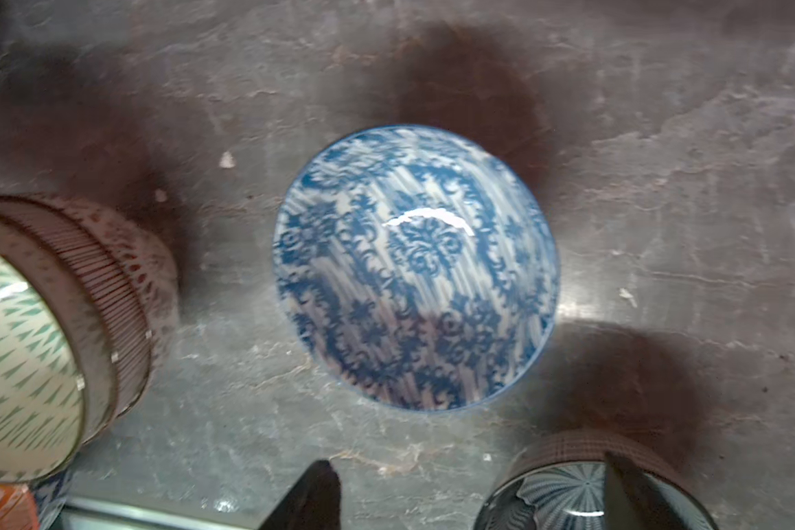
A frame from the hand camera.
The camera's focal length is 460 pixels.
Whether the blue-white scroll-patterned bowl @ [415, 244] is to the gripper's right. Yes or no?
no
From where this photo was taken, how far away is the blue-white scroll-patterned bowl @ [415, 244]? Use metres.
0.235m
